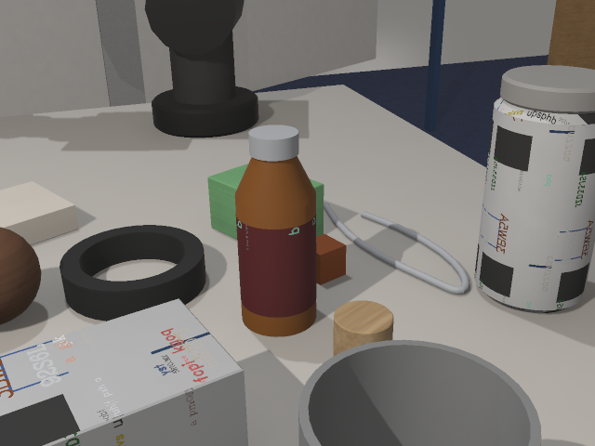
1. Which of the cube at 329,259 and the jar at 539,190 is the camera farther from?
the cube
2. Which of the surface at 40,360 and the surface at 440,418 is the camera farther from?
the surface at 40,360
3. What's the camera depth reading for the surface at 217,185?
550 millimeters
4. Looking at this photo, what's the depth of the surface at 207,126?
801 millimeters
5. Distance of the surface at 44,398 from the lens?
273 millimeters
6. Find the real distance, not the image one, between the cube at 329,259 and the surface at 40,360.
236 millimeters
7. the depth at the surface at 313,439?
191 millimeters
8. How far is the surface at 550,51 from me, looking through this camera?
2789 millimeters
